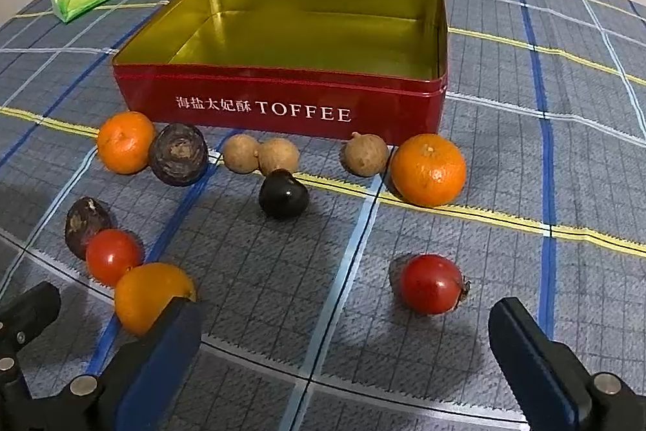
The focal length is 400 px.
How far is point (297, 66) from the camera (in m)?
0.305
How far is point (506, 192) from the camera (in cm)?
22.4
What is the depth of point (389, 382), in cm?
16.0
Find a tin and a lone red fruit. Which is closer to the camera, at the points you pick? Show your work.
Tin: pixel (283, 90), depth: about 22.9 cm
Lone red fruit: pixel (432, 284), depth: about 16.7 cm
Compare the depths: 16.7 < 22.9
Answer: lone red fruit
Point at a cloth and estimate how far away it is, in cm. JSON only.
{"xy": [638, 174], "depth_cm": 23.4}
